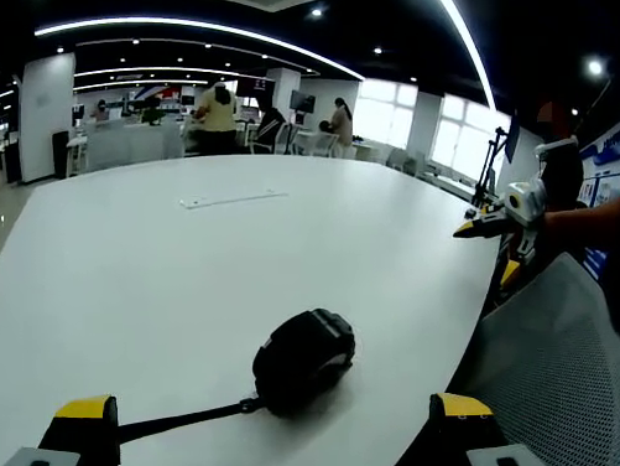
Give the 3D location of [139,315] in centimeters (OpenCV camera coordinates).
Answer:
(-19.8, 9.0, 24.7)

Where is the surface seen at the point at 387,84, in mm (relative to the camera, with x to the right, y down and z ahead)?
(2018, -3809, 5726)

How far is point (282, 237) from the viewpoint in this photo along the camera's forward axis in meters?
0.48

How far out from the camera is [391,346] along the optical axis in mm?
282

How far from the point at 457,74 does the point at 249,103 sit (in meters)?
4.76

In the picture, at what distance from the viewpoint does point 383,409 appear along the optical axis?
0.20 meters

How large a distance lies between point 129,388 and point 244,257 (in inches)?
10.17

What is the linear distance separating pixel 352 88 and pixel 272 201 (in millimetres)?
7022

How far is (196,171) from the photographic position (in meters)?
0.81

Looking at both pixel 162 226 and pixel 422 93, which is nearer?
pixel 162 226

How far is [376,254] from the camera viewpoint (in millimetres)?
485

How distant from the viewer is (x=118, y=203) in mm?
509

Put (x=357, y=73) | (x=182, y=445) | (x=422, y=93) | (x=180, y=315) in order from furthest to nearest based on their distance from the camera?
(x=357, y=73), (x=422, y=93), (x=180, y=315), (x=182, y=445)

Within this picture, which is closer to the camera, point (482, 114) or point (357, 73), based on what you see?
point (482, 114)

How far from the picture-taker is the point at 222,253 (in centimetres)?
39.5

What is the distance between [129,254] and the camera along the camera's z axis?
343mm

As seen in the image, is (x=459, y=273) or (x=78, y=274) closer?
(x=78, y=274)

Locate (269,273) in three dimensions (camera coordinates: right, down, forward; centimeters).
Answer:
(-5.9, 5.7, 37.0)

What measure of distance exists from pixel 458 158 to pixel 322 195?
18.147 feet

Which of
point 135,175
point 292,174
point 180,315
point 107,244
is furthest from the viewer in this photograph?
point 292,174

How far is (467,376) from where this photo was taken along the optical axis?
10.80 inches

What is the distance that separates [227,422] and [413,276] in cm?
37.9

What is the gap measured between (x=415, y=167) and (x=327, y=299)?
4564 millimetres
